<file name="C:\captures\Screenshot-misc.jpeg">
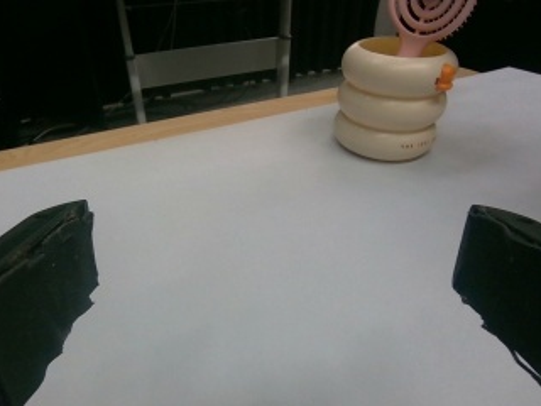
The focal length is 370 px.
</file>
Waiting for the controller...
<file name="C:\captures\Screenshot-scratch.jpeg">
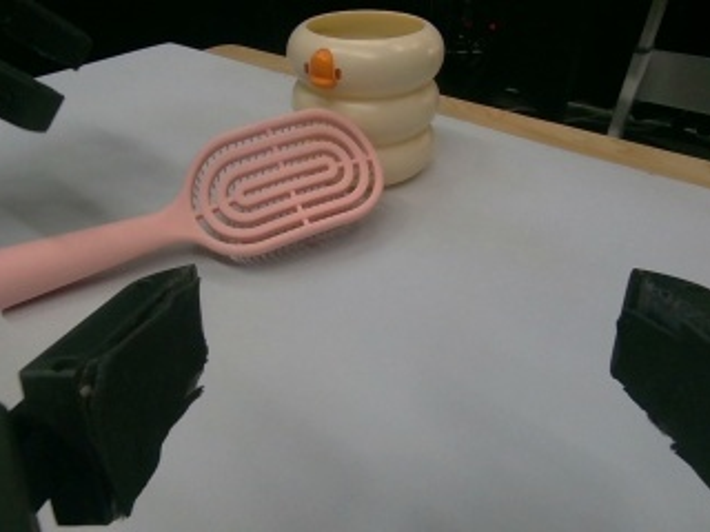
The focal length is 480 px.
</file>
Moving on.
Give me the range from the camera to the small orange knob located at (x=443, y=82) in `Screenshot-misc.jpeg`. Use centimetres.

About 32.3cm

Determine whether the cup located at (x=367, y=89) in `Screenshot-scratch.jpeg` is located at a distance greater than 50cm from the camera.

No

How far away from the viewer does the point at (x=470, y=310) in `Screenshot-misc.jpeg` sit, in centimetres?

About 23.1cm

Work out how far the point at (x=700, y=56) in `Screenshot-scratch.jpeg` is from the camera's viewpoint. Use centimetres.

About 137.3cm

